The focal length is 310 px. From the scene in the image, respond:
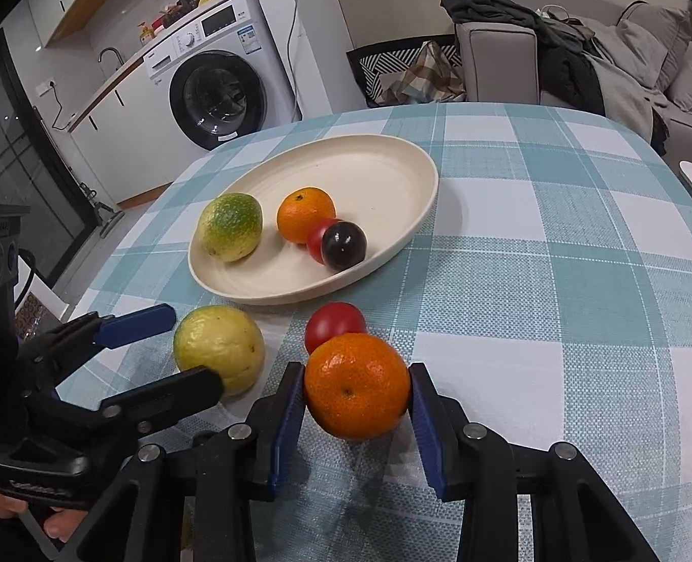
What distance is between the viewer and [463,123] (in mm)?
304

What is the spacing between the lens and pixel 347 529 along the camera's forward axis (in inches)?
3.94

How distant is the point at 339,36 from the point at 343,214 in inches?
52.95

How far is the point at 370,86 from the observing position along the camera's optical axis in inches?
53.34

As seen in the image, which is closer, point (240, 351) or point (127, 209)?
point (240, 351)

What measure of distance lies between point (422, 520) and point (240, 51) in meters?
1.290

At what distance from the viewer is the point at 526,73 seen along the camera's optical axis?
0.582 metres

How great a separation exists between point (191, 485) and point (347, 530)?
0.251ft

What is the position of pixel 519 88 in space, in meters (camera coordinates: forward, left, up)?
(0.624, -0.456, 0.527)

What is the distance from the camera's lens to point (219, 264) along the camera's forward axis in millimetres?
233

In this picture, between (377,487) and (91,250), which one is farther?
(91,250)

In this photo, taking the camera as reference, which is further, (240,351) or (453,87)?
(453,87)

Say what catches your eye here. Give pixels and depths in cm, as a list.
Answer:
- washing machine (219, 88): 117.6 cm

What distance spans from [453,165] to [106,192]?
255.0 centimetres

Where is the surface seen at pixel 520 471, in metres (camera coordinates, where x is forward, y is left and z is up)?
(0.060, -0.045, -0.049)

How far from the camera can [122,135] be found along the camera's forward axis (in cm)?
134.7

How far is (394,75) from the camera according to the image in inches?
50.37

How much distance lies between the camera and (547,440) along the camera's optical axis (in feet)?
0.327
